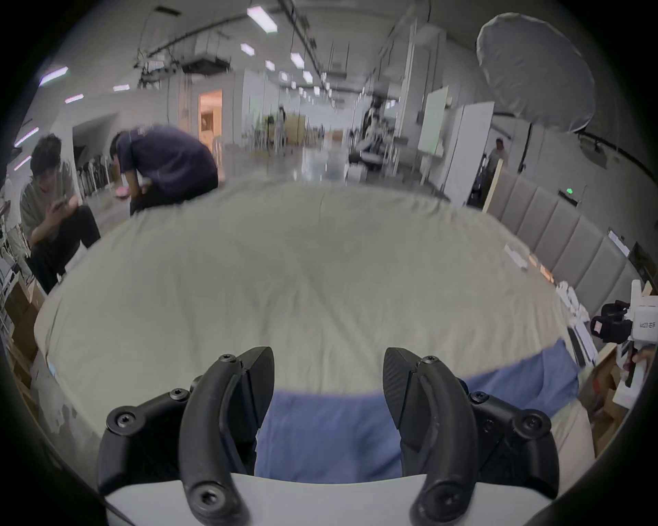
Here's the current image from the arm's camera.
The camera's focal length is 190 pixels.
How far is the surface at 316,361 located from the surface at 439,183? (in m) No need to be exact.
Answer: My estimate is 4.08 m.
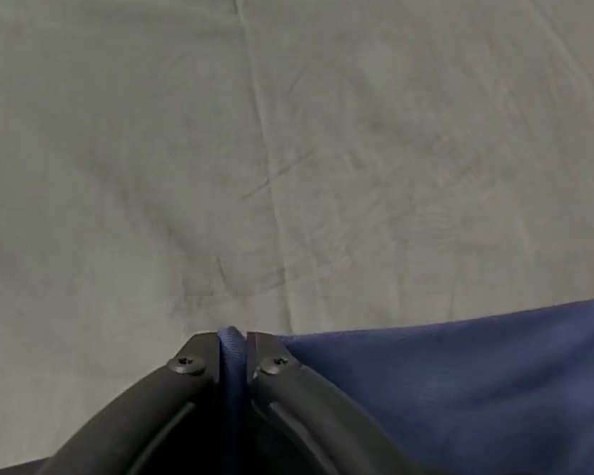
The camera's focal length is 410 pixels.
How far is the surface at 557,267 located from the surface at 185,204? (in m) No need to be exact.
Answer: My estimate is 0.16 m.
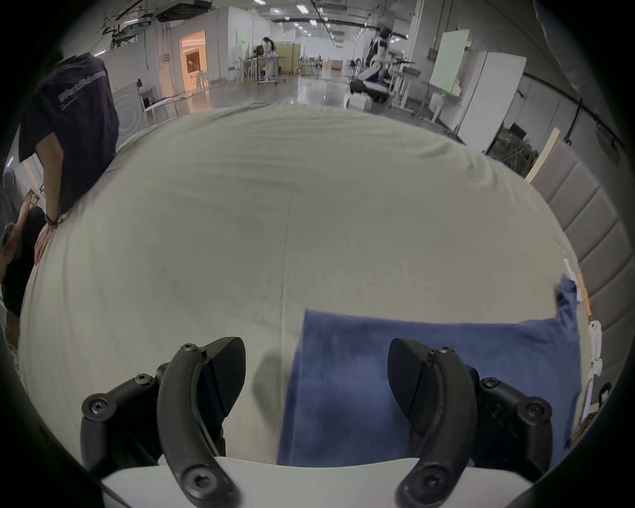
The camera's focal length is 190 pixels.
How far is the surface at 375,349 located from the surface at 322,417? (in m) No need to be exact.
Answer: My estimate is 0.06 m.
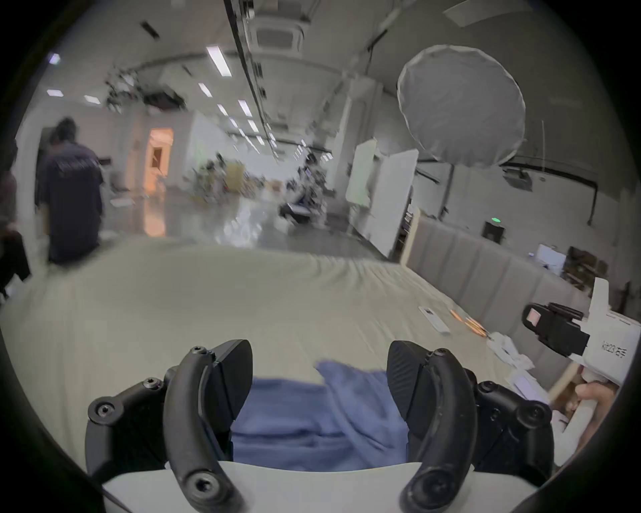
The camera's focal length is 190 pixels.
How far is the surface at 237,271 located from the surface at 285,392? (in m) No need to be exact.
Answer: My estimate is 0.49 m.
